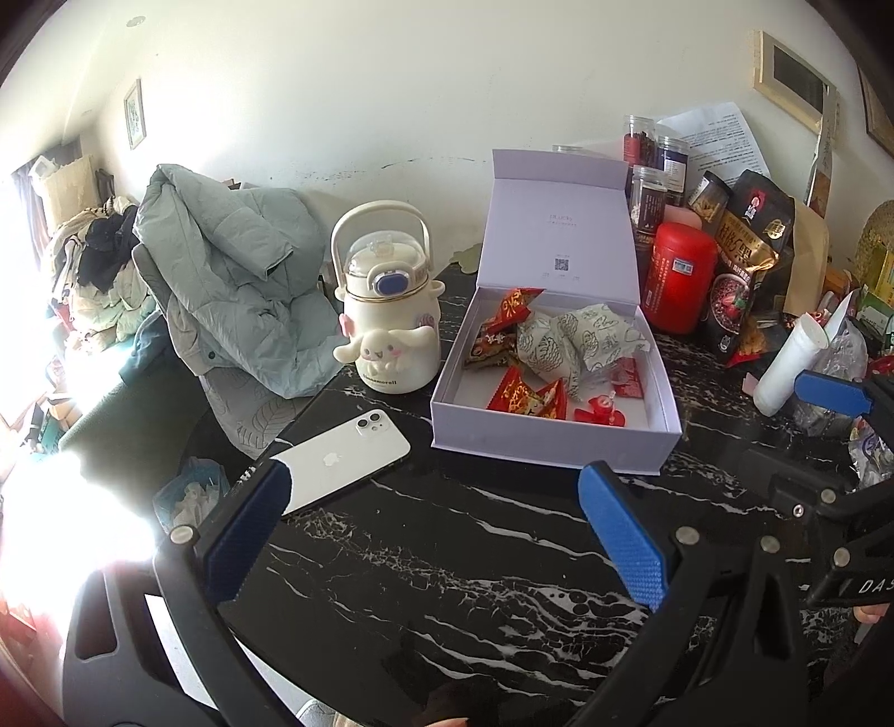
Operator: With view-space z negative in front of the camera, would the pale green jacket @ (235,267) or the white phone @ (341,459) have a z of smaller magnitude? Answer the white phone @ (341,459) or the pale green jacket @ (235,267).
Robot: The white phone.
Operator: A point one quarter of the way from the cream cartoon kettle bottle @ (389,312) toward the red canister @ (679,278) lies on which side of the cream cartoon kettle bottle @ (389,312), left or right?
Robot: Right.
Operator: To tow the red canister @ (679,278) farther from the cream cartoon kettle bottle @ (389,312), which way should the robot drag it, right or left?
Robot: Right.
